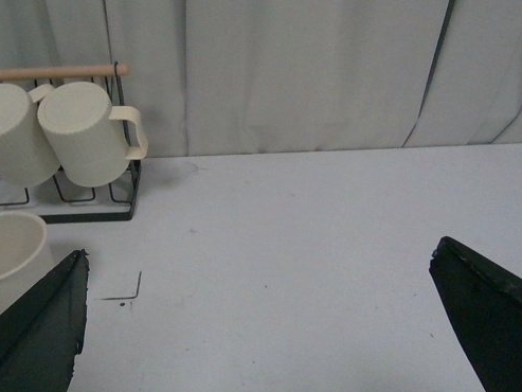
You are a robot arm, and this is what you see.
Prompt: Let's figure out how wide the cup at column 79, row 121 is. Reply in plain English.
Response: Around 9.5cm across.

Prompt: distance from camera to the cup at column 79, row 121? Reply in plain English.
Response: Looks like 42.3cm.

